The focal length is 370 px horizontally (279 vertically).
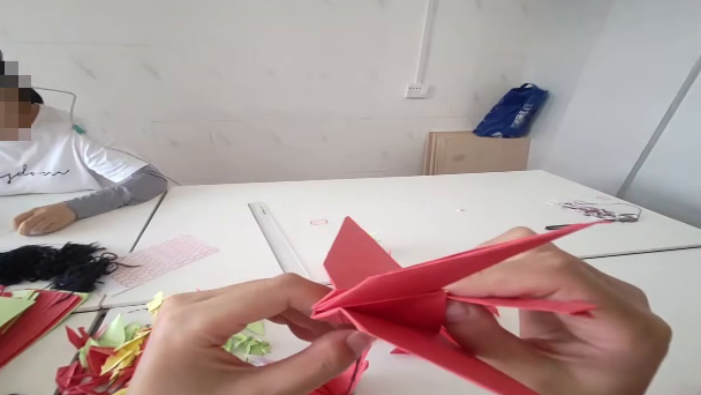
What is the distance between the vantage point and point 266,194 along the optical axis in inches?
39.51

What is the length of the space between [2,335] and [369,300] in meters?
0.597

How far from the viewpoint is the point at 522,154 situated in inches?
89.31

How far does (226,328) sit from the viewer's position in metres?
0.131

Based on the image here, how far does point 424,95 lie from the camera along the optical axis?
2142 mm

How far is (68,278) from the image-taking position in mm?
549

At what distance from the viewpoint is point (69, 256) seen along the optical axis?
1.931ft

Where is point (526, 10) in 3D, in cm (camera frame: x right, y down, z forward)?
(86.7, -121.6, 194.3)

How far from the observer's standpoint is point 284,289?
0.463ft

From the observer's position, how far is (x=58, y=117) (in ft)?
2.942

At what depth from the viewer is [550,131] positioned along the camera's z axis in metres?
2.085

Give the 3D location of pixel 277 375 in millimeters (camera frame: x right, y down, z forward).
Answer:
(-28, 92, 135)

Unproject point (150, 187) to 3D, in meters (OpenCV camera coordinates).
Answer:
(-0.544, -0.035, 0.990)
